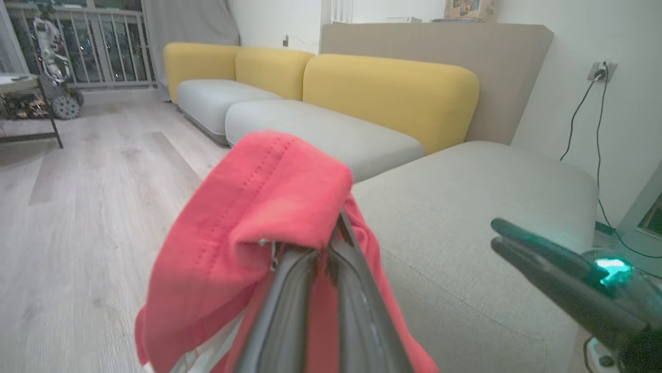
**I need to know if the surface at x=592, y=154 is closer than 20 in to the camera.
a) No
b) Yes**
a) No

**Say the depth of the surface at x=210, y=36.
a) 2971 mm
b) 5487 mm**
a) 2971 mm

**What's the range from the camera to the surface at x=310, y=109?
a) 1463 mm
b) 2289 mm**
a) 1463 mm

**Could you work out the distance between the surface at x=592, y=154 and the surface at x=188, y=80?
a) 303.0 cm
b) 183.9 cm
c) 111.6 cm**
a) 303.0 cm

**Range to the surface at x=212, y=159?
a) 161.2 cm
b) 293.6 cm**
a) 161.2 cm

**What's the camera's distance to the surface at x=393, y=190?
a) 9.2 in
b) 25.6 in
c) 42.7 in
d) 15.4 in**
b) 25.6 in

